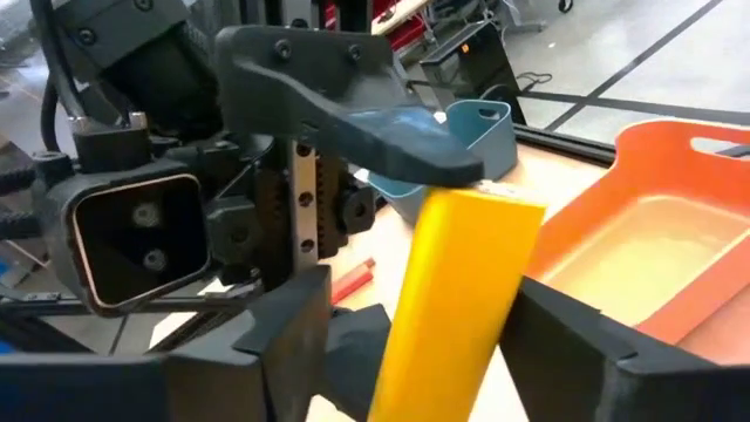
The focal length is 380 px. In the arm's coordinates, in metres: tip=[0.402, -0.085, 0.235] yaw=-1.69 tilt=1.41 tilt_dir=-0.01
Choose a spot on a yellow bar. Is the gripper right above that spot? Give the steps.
Yellow bar: pixel (477, 226)
Going straight down, the gripper lands at: (414, 277)
Error right in the picture ≈ 0.026 m
Error up in the picture ≈ -0.020 m, after correcting for the viewing angle (in raw pixels, the point is above the landing spot)
Picture right, in the arm's axes = (cos(yaw), sin(yaw)) = (cos(-1.69), sin(-1.69)) = (-0.119, -0.993)
Picture up, in the arm's axes = (-sin(yaw), cos(yaw)) = (0.993, -0.119)
Move = error right * picture right + error up * picture up = 0.026 * (-0.119, -0.993) + (-0.020) * (0.993, -0.119) = (-0.023, -0.023) m
Target = tip + move = (0.402, -0.085) + (-0.023, -0.023) = (0.379, -0.108) m
Distance to move = sqrt((-0.023)^2 + (-0.023)^2) = 0.033 m
Lined up (within 0.02 m)? 0.033 >= 0.02, so no
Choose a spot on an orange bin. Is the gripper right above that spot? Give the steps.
Orange bin: pixel (641, 252)
Going straight down, the gripper lands at: (414, 277)
Error right in the picture ≈ 0.115 m
Error up in the picture ≈ 0.183 m
Picture right, in the arm's axes = (cos(yaw), sin(yaw)) = (cos(-1.69), sin(-1.69)) = (-0.119, -0.993)
Picture up, in the arm's axes = (-sin(yaw), cos(yaw)) = (0.993, -0.119)
Move = error right * picture right + error up * picture up = 0.115 * (-0.119, -0.993) + 0.183 * (0.993, -0.119) = (0.168, -0.136) m
Target = tip + move = (0.402, -0.085) + (0.168, -0.136) = (0.570, -0.221) m
Distance to move = sqrt(0.168^2 + (-0.136)^2) = 0.216 m
Lined up (within 0.02 m)? 0.216 >= 0.02, so no
